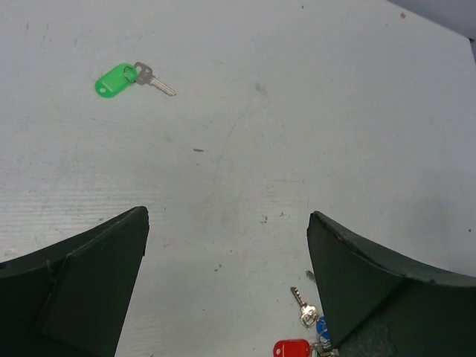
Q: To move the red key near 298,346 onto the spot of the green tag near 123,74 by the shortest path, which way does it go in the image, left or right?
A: left
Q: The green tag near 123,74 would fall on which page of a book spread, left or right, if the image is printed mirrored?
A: right
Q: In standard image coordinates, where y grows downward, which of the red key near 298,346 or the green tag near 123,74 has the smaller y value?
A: the green tag
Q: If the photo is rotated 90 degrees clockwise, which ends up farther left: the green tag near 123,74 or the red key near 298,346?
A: the red key
